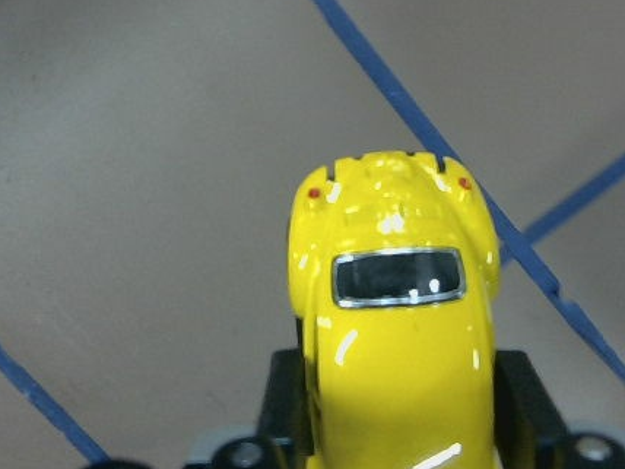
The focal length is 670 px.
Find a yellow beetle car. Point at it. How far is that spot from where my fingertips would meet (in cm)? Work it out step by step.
Where the fingertips would meet: pixel (400, 393), depth ≈ 16.0 cm
Yellow beetle car: pixel (393, 243), depth ≈ 14.3 cm
Forward = object depth - fingertip depth = 14.3 - 16.0 = -1.7 cm
Right of the fingertips ≈ -0.3 cm
Down from the fingertips ≈ -3.8 cm
Distance = √(forward² + right² + down²) = √((-1.7)² + (-0.3)² + (-3.8)²) = 4.2 cm
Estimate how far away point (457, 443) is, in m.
0.137
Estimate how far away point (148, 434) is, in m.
0.353
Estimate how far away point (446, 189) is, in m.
0.159
